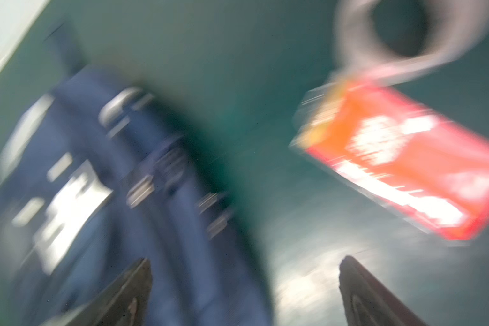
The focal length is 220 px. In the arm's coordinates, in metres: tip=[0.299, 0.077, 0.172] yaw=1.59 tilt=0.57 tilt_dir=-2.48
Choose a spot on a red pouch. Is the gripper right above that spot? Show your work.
Red pouch: at (431, 168)
Spot straight below the gripper: (293, 191)
Error right in the picture: about 0.126 m
Error up in the picture: about 0.029 m
Picture right, in the arm's axes = (cos(yaw), sin(yaw)) = (cos(1.59), sin(1.59)) = (-0.019, 1.000)
Picture up, in the arm's axes = (-sin(yaw), cos(yaw)) = (-1.000, -0.019)
Move = error right * picture right + error up * picture up = 0.126 * (-0.019, 1.000) + 0.029 * (-1.000, -0.019) = (-0.031, 0.125) m
Goal = tip + move = (0.299, 0.077) + (-0.031, 0.125) = (0.268, 0.202) m
Length of the move = sqrt((-0.031)^2 + 0.125^2) = 0.129 m
Lined up (within 0.02 m)? 0.129 >= 0.02, so no
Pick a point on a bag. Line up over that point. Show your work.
Bag: at (103, 198)
Spot straight below the gripper: (293, 191)
Error right in the picture: about -0.195 m
Error up in the picture: about -0.004 m
Picture right, in the arm's axes = (cos(yaw), sin(yaw)) = (cos(1.59), sin(1.59)) = (-0.019, 1.000)
Picture up, in the arm's axes = (-sin(yaw), cos(yaw)) = (-1.000, -0.019)
Move = error right * picture right + error up * picture up = -0.195 * (-0.019, 1.000) + (-0.004) * (-1.000, -0.019) = (0.008, -0.195) m
Goal = tip + move = (0.299, 0.077) + (0.008, -0.195) = (0.307, -0.118) m
Length of the move = sqrt(0.008^2 + (-0.195)^2) = 0.195 m
Already lined up (within 0.02 m)? 0.195 >= 0.02, so no
